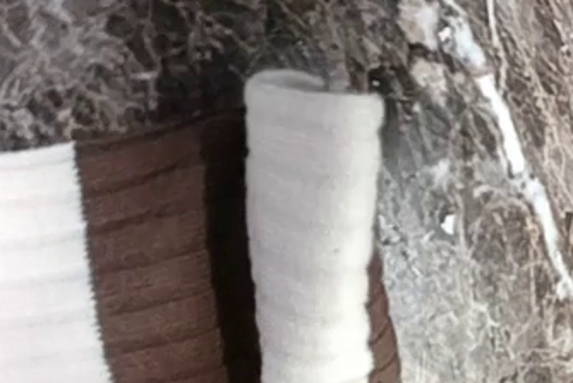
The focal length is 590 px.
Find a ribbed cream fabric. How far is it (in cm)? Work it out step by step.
Position in the image: (314, 150)
Opposite edges: (255, 289), (367, 288)
Apparent size = √((367 − 255)² + (289 − 288)²) = 112 px
Actual size ≈ 1.7 cm
Distance from the camera = focal length × actual size / apparent size = 590 × 1.7 / 112 = 9.0 cm
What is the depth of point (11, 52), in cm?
8.9
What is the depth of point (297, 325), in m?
0.084
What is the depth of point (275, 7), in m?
0.113
